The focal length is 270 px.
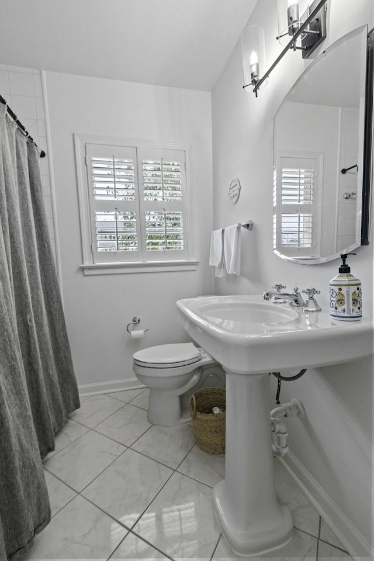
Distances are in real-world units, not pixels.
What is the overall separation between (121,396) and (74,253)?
3.73ft

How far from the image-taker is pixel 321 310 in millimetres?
992

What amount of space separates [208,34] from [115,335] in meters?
2.09

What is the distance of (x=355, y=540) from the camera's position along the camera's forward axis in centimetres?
91

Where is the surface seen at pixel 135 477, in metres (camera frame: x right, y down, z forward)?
(-0.25, 0.93, 1.27)

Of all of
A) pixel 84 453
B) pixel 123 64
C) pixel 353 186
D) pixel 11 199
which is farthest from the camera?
pixel 123 64

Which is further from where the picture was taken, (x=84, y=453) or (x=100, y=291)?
(x=100, y=291)

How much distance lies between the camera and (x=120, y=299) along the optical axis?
82.0 inches

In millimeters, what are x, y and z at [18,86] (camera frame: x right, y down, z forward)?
(-1133, -1311, 1812)

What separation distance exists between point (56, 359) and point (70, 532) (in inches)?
35.1

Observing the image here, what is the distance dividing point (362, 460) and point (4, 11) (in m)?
2.61

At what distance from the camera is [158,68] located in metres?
1.87

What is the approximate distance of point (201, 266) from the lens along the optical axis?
2238mm

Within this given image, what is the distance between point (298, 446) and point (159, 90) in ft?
8.07

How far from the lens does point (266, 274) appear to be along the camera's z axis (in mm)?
1467

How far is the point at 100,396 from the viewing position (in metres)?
2.05

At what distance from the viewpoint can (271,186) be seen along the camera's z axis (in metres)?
1.37

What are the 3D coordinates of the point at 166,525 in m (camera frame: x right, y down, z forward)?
(-0.08, 0.94, 1.04)

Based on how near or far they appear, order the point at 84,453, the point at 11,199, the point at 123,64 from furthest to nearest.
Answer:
1. the point at 123,64
2. the point at 84,453
3. the point at 11,199

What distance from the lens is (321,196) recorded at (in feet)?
3.44

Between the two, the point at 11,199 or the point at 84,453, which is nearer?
the point at 11,199

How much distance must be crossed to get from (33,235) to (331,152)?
145 cm

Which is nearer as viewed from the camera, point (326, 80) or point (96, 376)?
point (326, 80)
